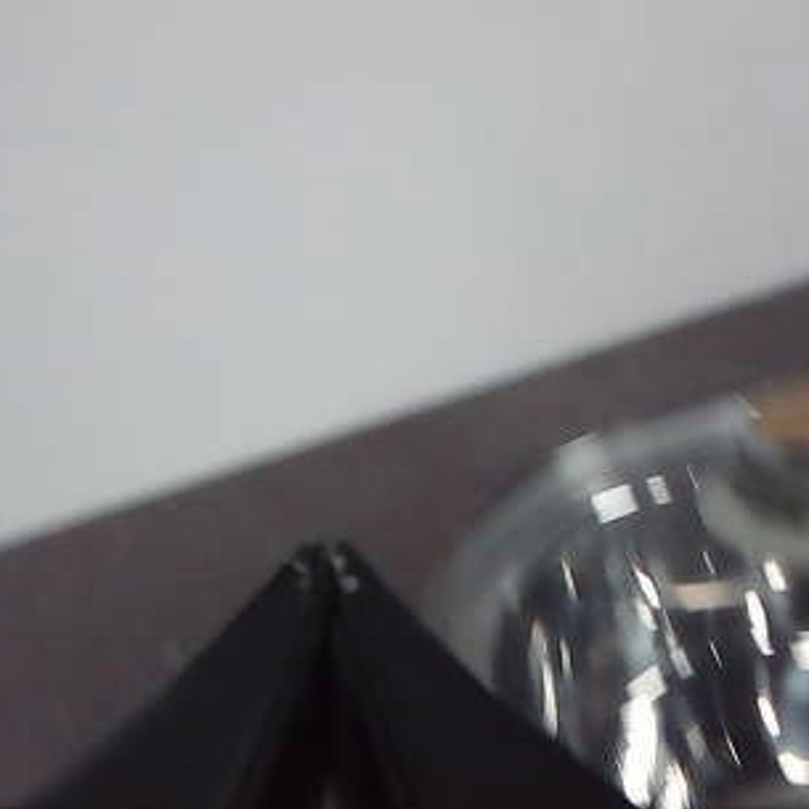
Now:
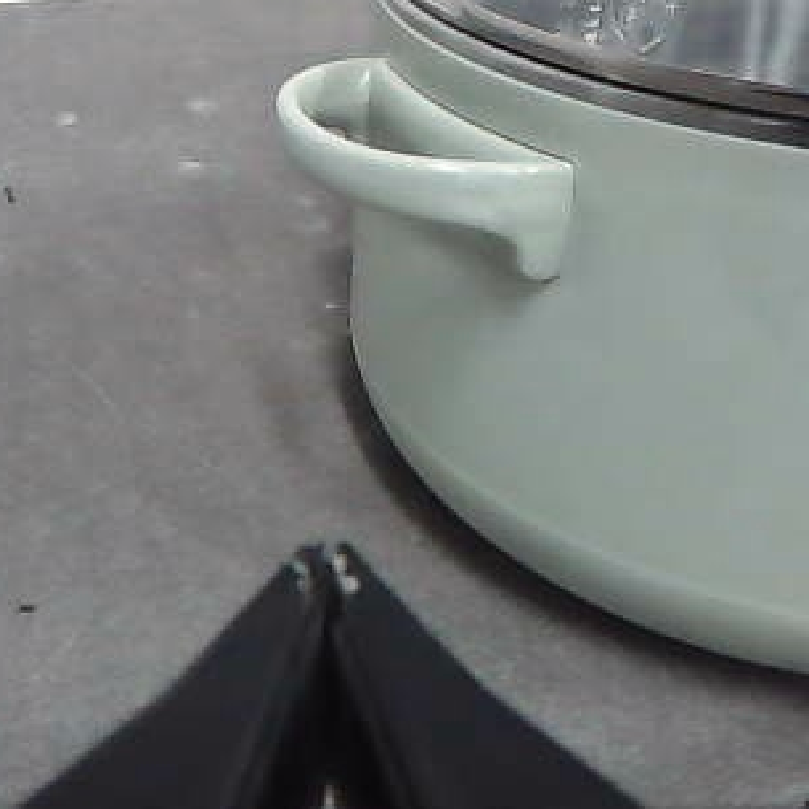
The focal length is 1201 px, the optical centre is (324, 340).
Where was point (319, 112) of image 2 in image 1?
out of view
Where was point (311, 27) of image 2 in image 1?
[371, 491]
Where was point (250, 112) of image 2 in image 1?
hidden
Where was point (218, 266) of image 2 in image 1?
out of view
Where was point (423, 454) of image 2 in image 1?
out of view
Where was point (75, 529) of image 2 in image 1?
out of view
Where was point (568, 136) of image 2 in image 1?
out of view
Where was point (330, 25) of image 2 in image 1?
[386, 484]
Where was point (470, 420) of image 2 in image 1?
out of view
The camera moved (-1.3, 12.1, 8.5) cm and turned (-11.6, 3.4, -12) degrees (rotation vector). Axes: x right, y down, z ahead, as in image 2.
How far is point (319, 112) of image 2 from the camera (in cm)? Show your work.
In image 1: out of view, so can't triangulate
Depth ~ 26.5 cm
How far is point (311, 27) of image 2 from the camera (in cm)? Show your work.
In image 1: (371, 491)
Lens distortion: small
With the camera's turn undone = (371, 491) rotated by (11.6, -3.4, 12) degrees = (293, 248)
Disparity in y = 248 - 27 = 221 px
Pixels from centre = 248 - 340 = -92 px
Depth = (focal length * move down - pixels from centre * move ahead) / disparity = (1201 * 12.1 - (-92) * 8.5) / 221 = (14532.1 - (-782)) / 221 = 15314.1 / 221 = 69.3 cm
